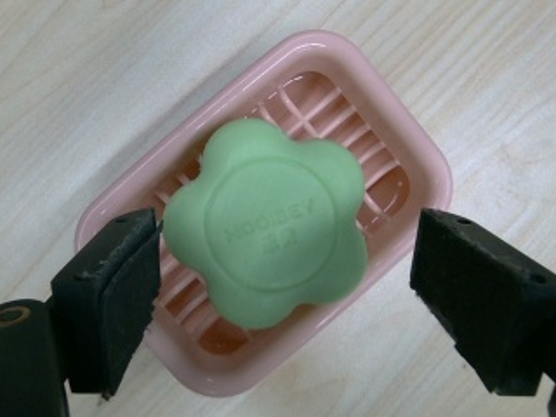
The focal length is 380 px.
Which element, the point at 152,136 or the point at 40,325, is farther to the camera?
the point at 152,136

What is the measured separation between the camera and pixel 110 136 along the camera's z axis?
0.500 ft

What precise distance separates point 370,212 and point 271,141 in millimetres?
60

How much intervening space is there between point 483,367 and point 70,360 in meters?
0.079

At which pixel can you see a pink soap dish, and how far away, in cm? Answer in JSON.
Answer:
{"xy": [416, 148], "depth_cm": 13.8}

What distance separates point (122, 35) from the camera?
151 millimetres

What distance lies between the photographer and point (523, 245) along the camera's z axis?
6.95 inches

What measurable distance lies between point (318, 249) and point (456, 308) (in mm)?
39

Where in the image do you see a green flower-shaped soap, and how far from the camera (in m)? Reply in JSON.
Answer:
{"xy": [268, 223], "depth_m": 0.108}

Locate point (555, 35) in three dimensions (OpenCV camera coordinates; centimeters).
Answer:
(12.2, -7.6, 17.3)

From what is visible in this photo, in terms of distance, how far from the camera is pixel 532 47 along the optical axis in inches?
6.78

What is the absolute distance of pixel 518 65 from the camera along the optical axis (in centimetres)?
17.2

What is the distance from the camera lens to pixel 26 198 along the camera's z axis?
5.89 inches

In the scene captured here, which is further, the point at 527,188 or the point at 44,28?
the point at 527,188

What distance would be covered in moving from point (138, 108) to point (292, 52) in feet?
0.226

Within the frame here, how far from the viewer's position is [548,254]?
17.8cm

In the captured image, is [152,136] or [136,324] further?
[152,136]

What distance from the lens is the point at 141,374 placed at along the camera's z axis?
0.158 metres

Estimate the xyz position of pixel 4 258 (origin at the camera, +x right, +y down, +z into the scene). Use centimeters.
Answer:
(-11.5, 2.1, 15.0)
